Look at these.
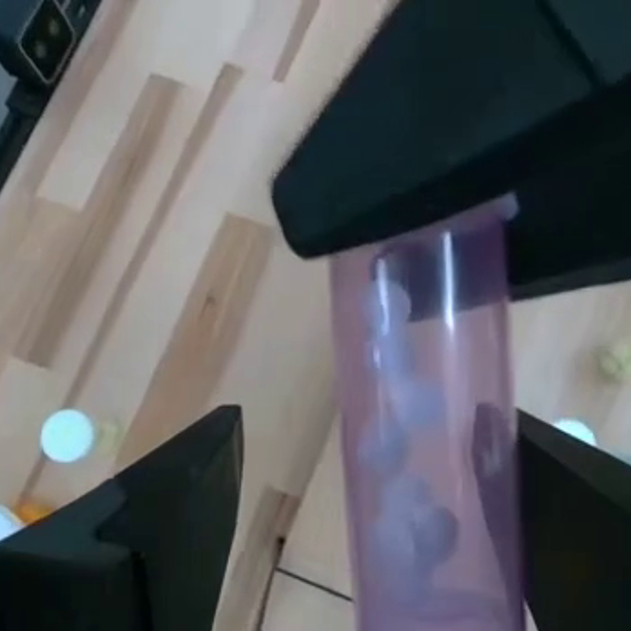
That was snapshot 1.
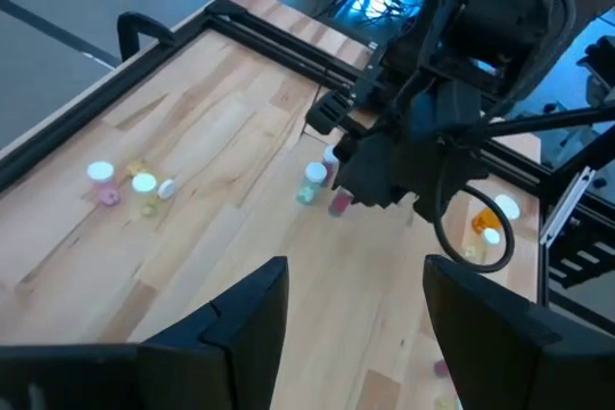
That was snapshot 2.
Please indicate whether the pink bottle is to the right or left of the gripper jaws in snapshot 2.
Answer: Left
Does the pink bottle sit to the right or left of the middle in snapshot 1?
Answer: Right
